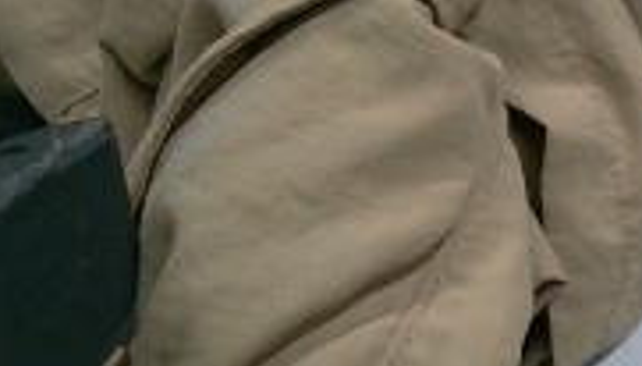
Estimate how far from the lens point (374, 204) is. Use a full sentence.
The camera sees point (374, 204) at a depth of 9.4cm.

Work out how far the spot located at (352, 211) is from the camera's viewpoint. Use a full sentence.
Looking through the camera, the spot located at (352, 211) is about 9.4cm away.

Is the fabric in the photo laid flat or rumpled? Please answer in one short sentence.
The fabric is rumpled, with loose folds and creases.

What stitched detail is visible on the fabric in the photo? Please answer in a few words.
Stitched seam lines

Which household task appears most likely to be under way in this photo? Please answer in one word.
Laundry

